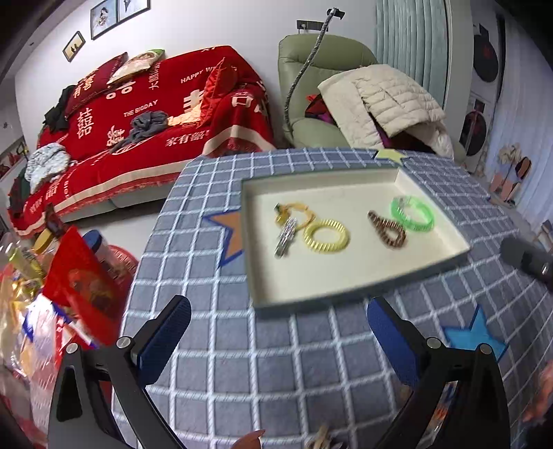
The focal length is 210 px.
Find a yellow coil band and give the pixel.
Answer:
(326, 236)

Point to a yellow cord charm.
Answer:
(292, 210)

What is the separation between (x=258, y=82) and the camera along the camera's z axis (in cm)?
121.3

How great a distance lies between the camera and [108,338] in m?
0.25

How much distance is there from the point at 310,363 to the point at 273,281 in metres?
0.10

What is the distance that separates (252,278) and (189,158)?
34.98 inches

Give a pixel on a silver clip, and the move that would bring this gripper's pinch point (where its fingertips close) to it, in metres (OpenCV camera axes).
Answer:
(286, 236), offset (0.009, -0.034, 0.127)

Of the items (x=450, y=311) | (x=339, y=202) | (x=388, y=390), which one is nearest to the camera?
(x=388, y=390)

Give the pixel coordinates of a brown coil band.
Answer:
[387,229]

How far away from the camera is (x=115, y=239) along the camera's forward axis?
1056 mm

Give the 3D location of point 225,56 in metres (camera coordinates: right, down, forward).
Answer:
(-0.369, -1.241, 1.042)

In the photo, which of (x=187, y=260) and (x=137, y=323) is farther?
(x=187, y=260)

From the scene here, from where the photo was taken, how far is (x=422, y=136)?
24.60 inches

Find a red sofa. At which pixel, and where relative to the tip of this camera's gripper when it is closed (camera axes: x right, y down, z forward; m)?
[145, 114], offset (-0.847, -0.810, 0.860)

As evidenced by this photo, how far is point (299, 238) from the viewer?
0.865ft

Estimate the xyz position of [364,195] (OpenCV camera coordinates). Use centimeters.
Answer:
(14.1, -6.8, 32.7)

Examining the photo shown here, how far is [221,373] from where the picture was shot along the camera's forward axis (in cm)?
15.7

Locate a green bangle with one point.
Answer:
[412, 212]

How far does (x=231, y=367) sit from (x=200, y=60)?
5.491 ft

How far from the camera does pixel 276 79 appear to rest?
4.232 feet

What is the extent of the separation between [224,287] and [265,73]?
1648mm

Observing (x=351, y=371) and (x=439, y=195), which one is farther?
(x=439, y=195)

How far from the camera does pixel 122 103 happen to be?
41.38 inches
